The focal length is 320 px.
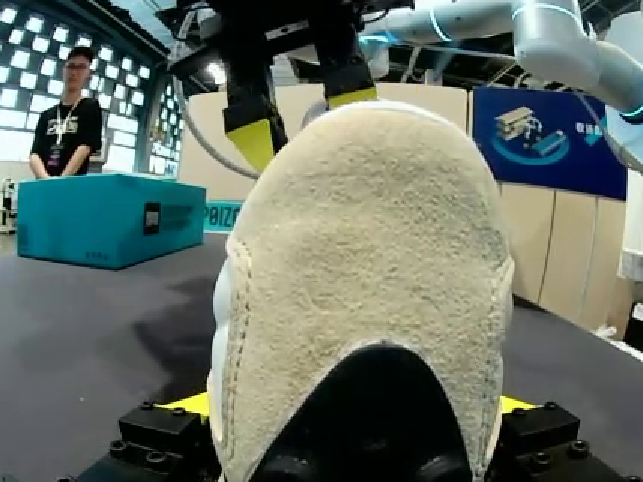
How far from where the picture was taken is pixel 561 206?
6.342 feet

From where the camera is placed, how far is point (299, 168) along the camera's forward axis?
0.205 feet

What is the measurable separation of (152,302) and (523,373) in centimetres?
34.5

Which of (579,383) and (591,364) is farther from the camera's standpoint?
(591,364)

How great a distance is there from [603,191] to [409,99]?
1447mm

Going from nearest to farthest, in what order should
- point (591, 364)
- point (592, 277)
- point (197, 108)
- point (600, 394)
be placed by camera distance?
point (600, 394) → point (591, 364) → point (592, 277) → point (197, 108)

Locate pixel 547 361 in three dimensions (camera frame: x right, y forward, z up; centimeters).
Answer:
(19.3, 20.7, -10.0)

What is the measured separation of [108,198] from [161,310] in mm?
235

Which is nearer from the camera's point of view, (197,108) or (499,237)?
(499,237)

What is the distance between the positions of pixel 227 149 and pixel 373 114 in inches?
105.24

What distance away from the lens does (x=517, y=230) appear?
206.2cm

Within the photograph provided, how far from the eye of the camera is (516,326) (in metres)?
0.301

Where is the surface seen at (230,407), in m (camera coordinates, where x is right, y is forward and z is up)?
(-0.019, 0.056, -0.033)

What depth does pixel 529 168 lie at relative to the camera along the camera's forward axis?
1574 millimetres

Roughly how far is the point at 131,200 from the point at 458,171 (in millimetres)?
488

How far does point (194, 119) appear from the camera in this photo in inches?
100.91

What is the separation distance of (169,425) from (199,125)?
9.581 feet

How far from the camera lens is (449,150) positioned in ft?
0.199

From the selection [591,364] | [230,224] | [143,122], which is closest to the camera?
[591,364]

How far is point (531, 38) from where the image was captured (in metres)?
0.316

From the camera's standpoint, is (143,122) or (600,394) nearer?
(600,394)

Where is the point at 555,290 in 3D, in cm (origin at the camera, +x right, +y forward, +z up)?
(183.4, 199.2, -35.8)

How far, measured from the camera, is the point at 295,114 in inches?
93.40
